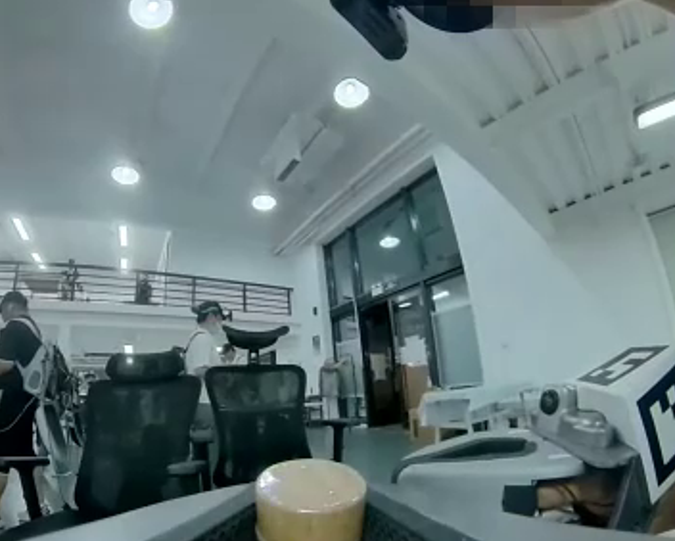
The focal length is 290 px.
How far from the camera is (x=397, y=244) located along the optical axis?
239.37 inches

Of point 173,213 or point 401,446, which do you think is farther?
point 173,213

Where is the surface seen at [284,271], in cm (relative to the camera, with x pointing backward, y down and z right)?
(-803.2, 0.1, -144.8)

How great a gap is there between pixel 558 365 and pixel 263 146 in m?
6.18

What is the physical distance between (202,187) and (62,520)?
6830mm

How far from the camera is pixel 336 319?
700.3 cm

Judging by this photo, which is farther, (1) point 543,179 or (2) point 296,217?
(2) point 296,217

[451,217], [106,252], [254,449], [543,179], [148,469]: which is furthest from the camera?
[106,252]

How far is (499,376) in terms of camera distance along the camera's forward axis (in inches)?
144.14

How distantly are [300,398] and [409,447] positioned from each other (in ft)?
10.14

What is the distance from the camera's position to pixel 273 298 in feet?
24.31

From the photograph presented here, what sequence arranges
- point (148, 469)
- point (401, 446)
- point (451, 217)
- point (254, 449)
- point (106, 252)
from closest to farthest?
point (148, 469), point (254, 449), point (401, 446), point (451, 217), point (106, 252)

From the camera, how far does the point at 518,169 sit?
2.57 m

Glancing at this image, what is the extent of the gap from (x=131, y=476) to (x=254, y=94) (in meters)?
5.60

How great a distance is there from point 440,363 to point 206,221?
636.0 cm

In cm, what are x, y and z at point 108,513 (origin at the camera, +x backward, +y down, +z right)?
(-62.9, 86.5, -87.0)

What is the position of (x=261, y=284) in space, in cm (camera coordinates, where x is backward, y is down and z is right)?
(-737.8, 33.0, -194.7)

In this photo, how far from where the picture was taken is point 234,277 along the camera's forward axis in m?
7.16

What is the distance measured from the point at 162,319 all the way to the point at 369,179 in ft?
16.64

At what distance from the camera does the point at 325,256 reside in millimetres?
7706

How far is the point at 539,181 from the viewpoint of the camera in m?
2.88

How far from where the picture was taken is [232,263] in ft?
23.99
